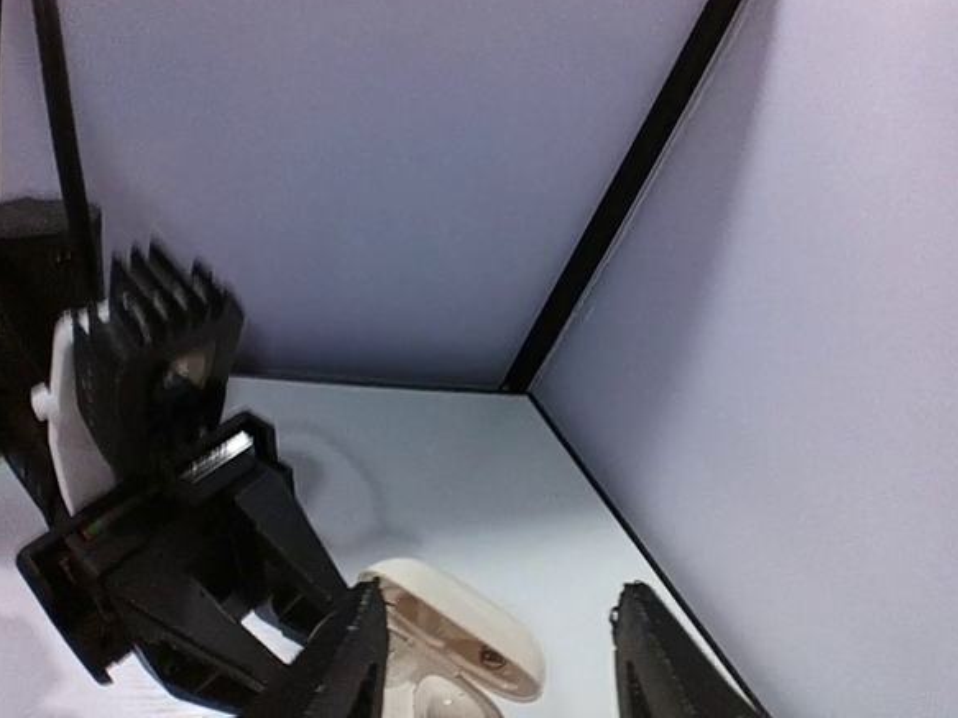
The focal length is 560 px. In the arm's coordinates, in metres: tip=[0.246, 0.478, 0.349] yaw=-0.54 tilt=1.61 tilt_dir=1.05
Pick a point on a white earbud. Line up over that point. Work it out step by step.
White earbud: at (439, 697)
Where the gripper would land: (425, 701)
Gap right in the picture ≈ 0.003 m
Gap up in the picture ≈ 0.002 m
Picture right, in the arm's axes = (cos(yaw), sin(yaw)) = (cos(-0.54), sin(-0.54)) = (0.858, -0.514)
Picture up, in the arm's axes = (-sin(yaw), cos(yaw)) = (0.514, 0.858)
Move = gap right · picture right + gap up · picture up = 0.003 · (0.858, -0.514) + 0.002 · (0.514, 0.858) = (0.004, 0.000) m
New position = tip + move = (0.246, 0.478) + (0.004, 0.000) = (0.250, 0.478) m
Distance to move = √(0.004² + 0.000²) = 0.004 m
Lined up already (within 0.02 m)? 0.004 < 0.02, so yes
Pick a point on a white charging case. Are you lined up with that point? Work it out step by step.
White charging case: at (449, 631)
Where the gripper would land: (425, 701)
Gap right in the picture ≈ 0.001 m
Gap up in the picture ≈ 0.017 m
Picture right, in the arm's axes = (cos(yaw), sin(yaw)) = (cos(-0.54), sin(-0.54)) = (0.858, -0.514)
Picture up, in the arm's axes = (-sin(yaw), cos(yaw)) = (0.514, 0.858)
Move = gap right · picture right + gap up · picture up = 0.001 · (0.858, -0.514) + 0.017 · (0.514, 0.858) = (0.010, 0.014) m
New position = tip + move = (0.246, 0.478) + (0.010, 0.014) = (0.256, 0.492) m
Distance to move = √(0.010² + 0.014²) = 0.017 m
Lined up (within 0.02 m)? 0.017 < 0.02, so yes
